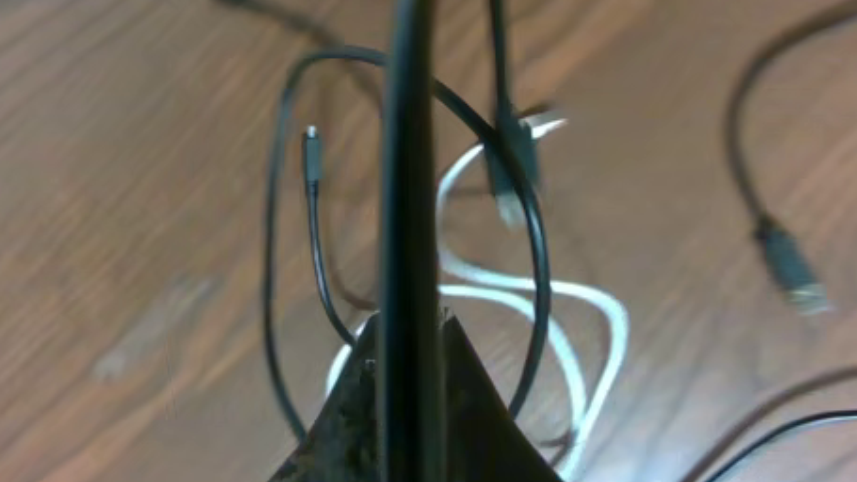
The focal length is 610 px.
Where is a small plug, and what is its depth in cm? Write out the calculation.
Position in the image: (788, 266)
Opposite edges: (761, 219), (814, 313)
Apparent size = √((814 − 761)² + (313 − 219)²) = 108 px
Physical size ≈ 5.1 cm
Distance = focal length × physical size ÷ apparent size = 610 × 5.1 ÷ 108 = 28.8 cm
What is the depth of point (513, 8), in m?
0.337
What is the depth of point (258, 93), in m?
0.349
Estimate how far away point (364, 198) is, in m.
0.334
